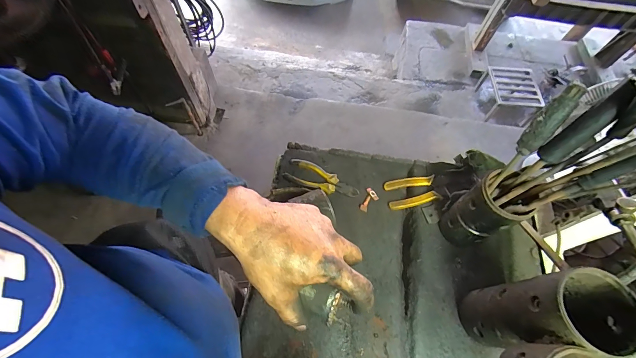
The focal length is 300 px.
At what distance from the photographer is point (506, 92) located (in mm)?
2049

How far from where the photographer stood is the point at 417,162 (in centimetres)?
65.0

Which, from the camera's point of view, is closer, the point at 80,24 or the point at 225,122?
the point at 80,24

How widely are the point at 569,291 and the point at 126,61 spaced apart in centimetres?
157.3

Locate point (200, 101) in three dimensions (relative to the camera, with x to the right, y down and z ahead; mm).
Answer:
(-619, -411, 1574)

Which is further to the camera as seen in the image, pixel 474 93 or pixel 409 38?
pixel 409 38

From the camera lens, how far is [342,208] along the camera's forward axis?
2.013 feet

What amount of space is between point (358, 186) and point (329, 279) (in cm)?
37.1

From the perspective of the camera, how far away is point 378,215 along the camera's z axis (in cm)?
60.7

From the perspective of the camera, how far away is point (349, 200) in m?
0.621

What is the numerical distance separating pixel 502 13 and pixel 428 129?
1131mm

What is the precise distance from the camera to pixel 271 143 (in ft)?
5.528

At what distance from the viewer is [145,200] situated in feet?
1.007

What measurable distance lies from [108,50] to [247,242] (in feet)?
4.518

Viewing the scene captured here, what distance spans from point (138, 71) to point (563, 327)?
156.5 centimetres

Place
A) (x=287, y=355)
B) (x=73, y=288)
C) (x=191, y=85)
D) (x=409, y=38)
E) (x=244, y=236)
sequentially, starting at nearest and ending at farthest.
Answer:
(x=73, y=288) < (x=244, y=236) < (x=287, y=355) < (x=191, y=85) < (x=409, y=38)

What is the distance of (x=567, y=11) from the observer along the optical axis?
200.9 cm

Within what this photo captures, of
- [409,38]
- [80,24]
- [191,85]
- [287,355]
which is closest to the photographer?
[287,355]

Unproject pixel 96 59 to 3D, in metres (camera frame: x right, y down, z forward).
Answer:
(-0.854, -0.460, 1.147)

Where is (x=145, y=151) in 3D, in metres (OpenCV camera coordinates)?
(-0.170, -0.027, 0.294)

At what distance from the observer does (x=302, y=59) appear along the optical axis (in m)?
2.634

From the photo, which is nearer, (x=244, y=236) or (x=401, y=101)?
(x=244, y=236)
